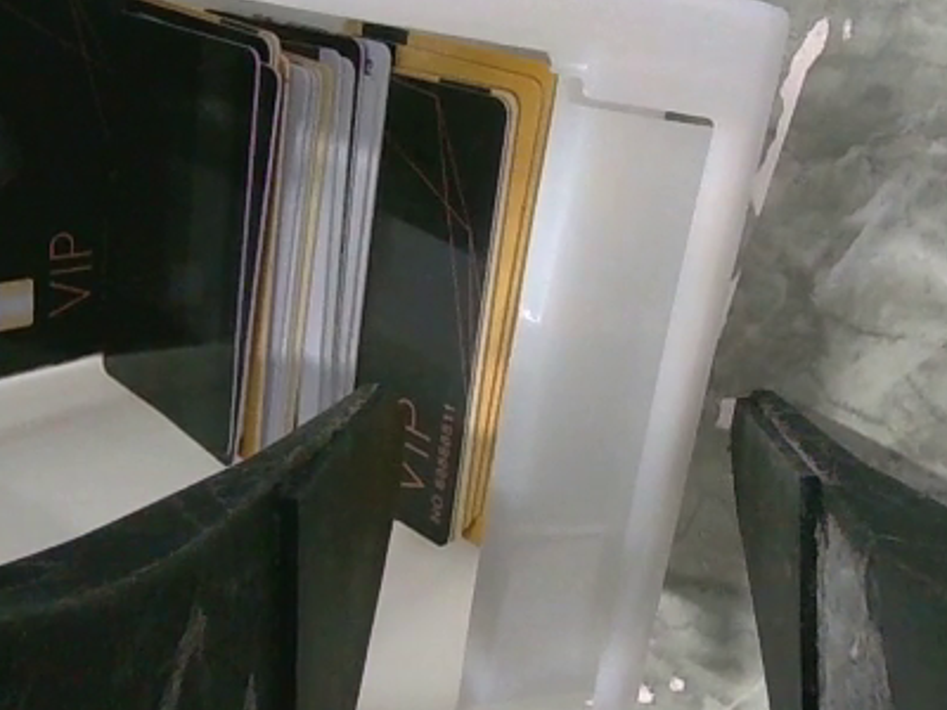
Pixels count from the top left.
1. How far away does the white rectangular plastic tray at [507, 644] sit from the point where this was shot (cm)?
12.3 cm
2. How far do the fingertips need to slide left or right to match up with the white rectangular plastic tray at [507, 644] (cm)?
0.9 cm to the left
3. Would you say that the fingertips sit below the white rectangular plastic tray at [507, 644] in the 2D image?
no
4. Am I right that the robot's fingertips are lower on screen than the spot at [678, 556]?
no
